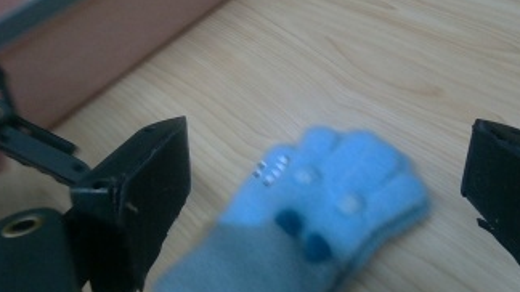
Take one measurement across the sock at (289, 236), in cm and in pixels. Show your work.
Real size ≈ 7.3 cm
Edge pixels: (243, 185), (339, 291)
Size in pixels = √((339 − 243)² + (291 − 185)²) = 143 px
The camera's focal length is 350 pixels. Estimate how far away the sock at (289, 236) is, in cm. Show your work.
Depth = focal length × real size ÷ size in pixels = 350 × 7.3 ÷ 143 = 17.9 cm
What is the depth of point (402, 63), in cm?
25.0
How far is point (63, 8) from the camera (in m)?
0.230
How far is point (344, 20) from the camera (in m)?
0.290
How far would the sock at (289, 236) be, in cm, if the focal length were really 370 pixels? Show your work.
Depth = focal length × real size ÷ size in pixels = 370 × 7.3 ÷ 143 = 18.9 cm
